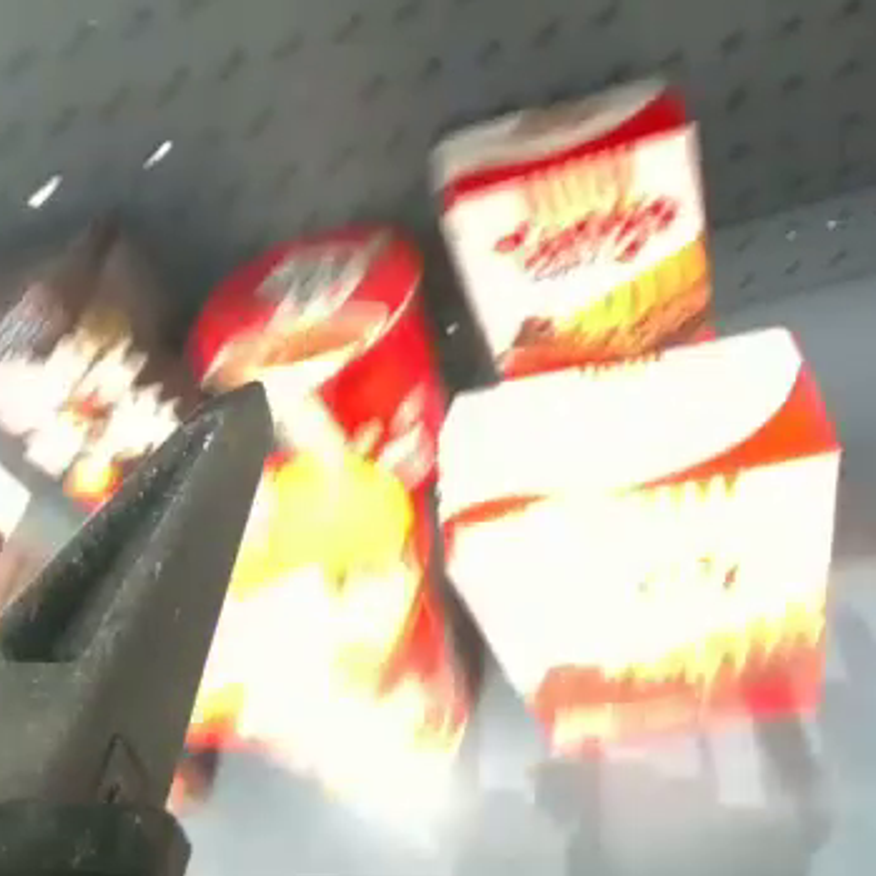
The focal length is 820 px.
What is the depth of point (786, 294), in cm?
43.5
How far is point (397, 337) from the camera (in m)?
0.336
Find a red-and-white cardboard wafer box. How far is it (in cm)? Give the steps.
Location: (638, 473)
Endpoints: (452, 577), (831, 513)
Size in the image = √((831 − 452)² + (577 − 513)²) = 384 px
Physical size ≈ 9.9 cm
Distance from the camera = focal length × physical size ÷ size in the image = 820 × 9.9 ÷ 384 = 21.1 cm
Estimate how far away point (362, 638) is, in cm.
23.0
